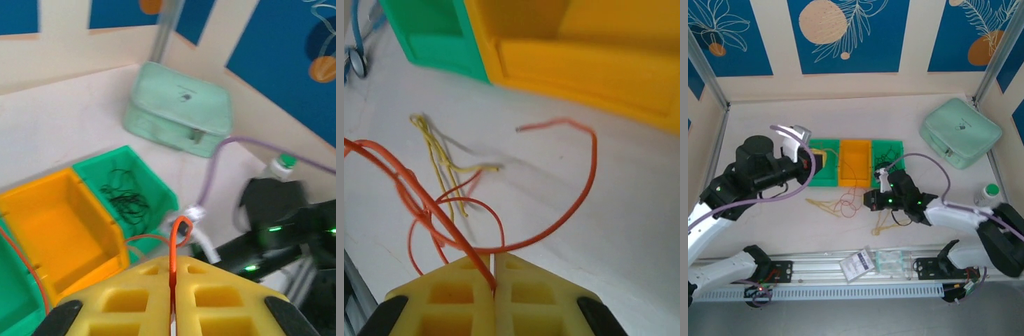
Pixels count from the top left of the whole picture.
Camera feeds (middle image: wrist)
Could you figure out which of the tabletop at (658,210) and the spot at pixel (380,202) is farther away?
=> spot at pixel (380,202)
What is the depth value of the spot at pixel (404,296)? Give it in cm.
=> 6.2
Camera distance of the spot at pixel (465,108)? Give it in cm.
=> 23.3
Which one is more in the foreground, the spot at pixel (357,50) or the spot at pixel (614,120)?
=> spot at pixel (614,120)
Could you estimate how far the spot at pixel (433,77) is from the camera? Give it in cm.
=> 27.4
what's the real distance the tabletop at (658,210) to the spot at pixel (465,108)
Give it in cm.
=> 16.3
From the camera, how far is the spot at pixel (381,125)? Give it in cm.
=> 33.0
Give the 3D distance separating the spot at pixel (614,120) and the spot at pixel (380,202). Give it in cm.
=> 26.1
